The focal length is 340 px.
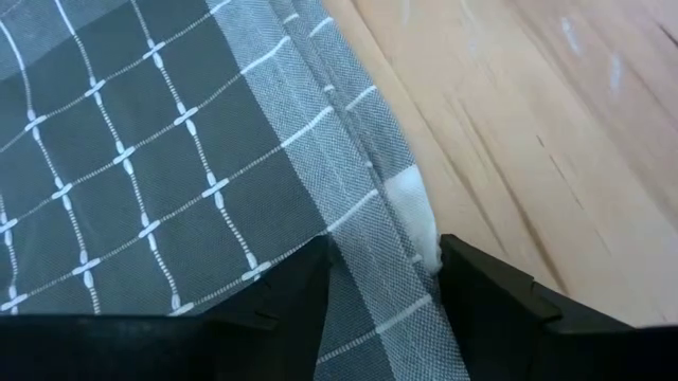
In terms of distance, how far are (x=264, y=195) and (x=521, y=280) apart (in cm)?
8.3

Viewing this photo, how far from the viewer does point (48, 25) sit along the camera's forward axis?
15.5cm

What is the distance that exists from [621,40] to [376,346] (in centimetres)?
12.1

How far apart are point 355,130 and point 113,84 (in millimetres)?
106

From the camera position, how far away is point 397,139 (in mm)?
114

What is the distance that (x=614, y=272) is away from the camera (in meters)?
0.097

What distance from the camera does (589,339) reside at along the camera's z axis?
1.80 inches

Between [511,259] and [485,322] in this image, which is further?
[511,259]

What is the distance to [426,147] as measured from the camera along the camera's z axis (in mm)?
113

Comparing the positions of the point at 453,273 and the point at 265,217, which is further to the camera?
the point at 265,217

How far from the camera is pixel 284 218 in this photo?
11.7cm

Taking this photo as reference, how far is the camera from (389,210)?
108 mm

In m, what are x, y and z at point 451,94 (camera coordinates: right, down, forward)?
(0.037, -0.033, 0.114)

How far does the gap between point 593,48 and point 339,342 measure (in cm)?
12.2

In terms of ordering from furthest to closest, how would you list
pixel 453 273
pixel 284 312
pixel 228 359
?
pixel 453 273 > pixel 284 312 > pixel 228 359

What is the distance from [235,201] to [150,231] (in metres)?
0.036

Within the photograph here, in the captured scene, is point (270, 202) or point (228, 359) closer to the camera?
point (228, 359)

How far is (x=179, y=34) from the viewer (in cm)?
14.0

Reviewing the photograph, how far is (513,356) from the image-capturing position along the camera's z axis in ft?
0.208

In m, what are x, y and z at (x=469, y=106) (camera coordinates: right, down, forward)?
(0.042, -0.029, 0.112)

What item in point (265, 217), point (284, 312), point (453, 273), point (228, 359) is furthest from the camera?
point (265, 217)

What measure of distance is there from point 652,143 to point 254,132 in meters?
0.126

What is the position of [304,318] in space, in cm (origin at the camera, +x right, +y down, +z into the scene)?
(-0.8, 2.6, 7.3)
